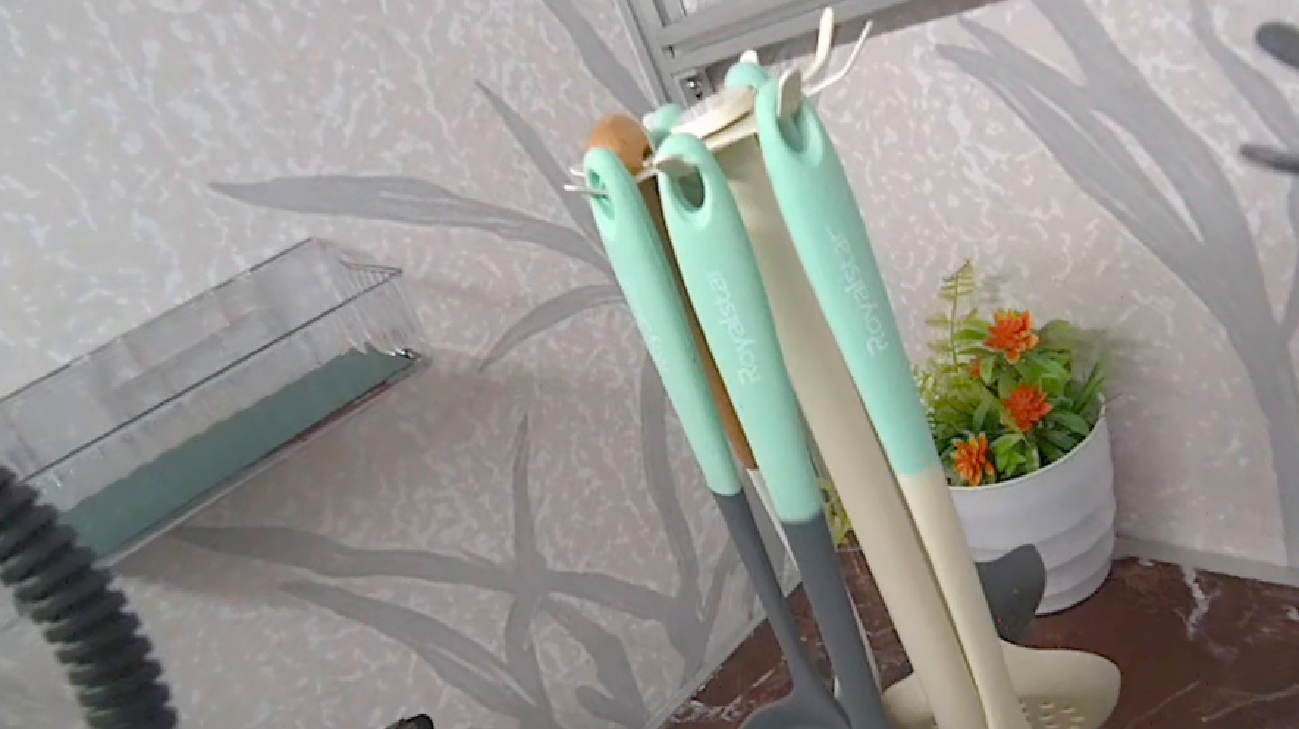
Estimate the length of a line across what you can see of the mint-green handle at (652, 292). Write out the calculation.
Real size: about 11.0 cm
Edges: (595, 149), (733, 493)
Size in pixels = sqrt((733 - 595)^2 + (493 - 149)^2) = 371 px
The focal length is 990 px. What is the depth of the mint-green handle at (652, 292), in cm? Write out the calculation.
Distance from the camera = focal length * real size / size in pixels = 990 * 11.0 / 371 = 29.4 cm
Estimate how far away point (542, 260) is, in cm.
73.2
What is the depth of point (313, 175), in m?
0.628
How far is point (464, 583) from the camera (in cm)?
72.1
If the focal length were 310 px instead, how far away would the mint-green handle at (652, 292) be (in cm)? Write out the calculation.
Distance from the camera = focal length * real size / size in pixels = 310 * 11.0 / 371 = 9.2 cm
